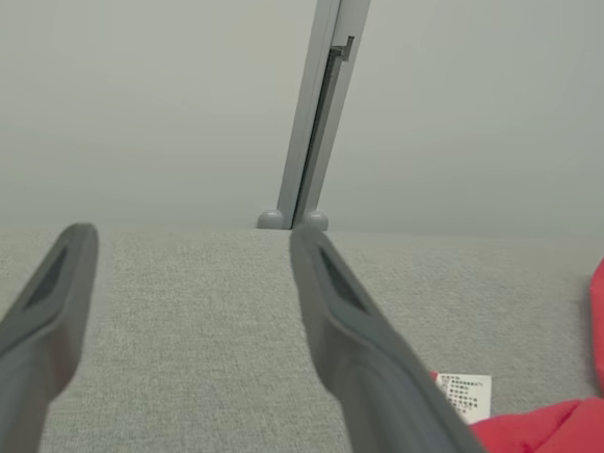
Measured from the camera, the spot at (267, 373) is 293 mm away.
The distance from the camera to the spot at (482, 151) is 828 mm.
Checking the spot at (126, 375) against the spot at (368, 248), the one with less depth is the spot at (126, 375).
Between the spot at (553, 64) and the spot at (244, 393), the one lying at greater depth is the spot at (553, 64).
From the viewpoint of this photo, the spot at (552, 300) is 434 mm away.
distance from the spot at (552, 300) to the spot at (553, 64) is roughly 482 mm
